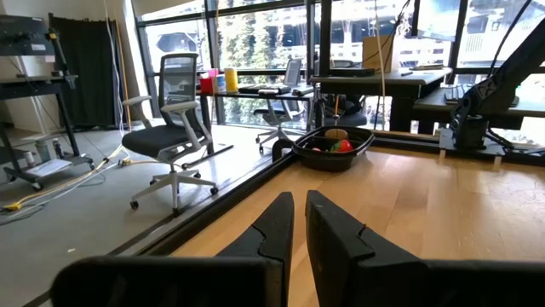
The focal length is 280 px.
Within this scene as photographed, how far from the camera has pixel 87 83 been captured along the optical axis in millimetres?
3622

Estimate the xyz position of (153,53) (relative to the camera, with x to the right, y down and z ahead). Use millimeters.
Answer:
(-1691, -1431, 3817)

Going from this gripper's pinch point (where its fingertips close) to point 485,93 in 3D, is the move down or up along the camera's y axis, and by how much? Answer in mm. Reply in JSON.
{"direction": "up", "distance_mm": 151}

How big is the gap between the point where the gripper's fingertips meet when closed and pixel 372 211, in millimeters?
352

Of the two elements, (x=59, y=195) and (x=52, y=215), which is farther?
(x=59, y=195)

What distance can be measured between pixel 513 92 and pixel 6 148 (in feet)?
11.002

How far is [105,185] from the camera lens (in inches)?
94.68

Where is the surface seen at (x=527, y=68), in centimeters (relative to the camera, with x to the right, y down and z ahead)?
(46.6, -16.2, 50.5)

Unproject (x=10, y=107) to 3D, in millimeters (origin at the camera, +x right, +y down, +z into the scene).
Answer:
(-3444, -639, 3559)

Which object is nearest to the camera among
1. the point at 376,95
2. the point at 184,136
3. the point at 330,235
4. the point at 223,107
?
the point at 330,235

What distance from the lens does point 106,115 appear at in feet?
12.114

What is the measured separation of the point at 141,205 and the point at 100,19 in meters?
2.924

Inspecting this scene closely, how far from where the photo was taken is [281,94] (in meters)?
2.002

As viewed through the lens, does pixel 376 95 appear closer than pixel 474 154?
No

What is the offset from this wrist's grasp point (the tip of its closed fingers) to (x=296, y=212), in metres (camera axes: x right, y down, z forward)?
(0.024, 0.070, 0.326)

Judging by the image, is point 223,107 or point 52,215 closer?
point 52,215

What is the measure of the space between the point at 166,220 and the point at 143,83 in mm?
2666

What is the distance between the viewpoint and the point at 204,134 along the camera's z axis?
205.0 centimetres

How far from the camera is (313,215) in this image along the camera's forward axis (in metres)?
0.086

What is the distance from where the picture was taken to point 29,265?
1.476 m

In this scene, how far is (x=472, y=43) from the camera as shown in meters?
2.411

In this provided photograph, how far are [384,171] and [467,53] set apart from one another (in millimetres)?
2612

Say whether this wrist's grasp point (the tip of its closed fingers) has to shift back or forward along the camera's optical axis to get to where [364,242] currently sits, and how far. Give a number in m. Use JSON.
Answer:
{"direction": "back", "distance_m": 0.045}

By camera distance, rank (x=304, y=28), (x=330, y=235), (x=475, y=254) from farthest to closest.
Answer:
(x=304, y=28) > (x=475, y=254) > (x=330, y=235)

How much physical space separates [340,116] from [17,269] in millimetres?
2203

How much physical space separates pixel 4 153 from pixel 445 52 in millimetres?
4038

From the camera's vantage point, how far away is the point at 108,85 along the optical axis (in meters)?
3.594
